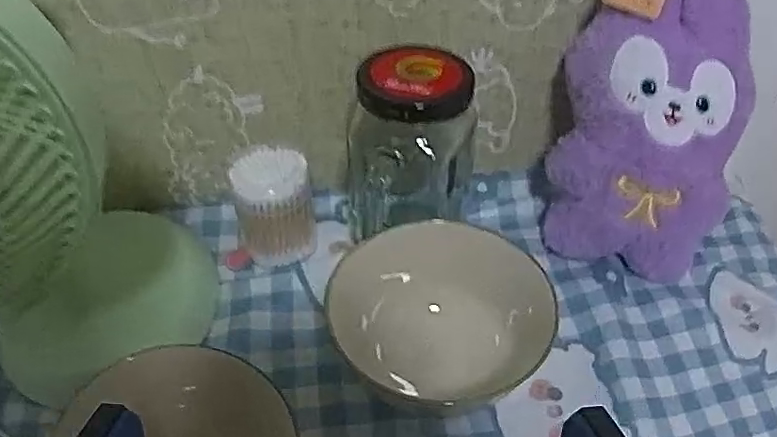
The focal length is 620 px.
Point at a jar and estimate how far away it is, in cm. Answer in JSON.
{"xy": [410, 144], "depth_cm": 35.2}
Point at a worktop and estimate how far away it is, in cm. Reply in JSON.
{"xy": [705, 394], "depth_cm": 34.9}
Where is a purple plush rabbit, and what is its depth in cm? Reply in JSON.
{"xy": [645, 134], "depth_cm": 35.8}
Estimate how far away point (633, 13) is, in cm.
34.9
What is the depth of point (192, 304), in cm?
40.0
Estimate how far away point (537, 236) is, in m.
0.449
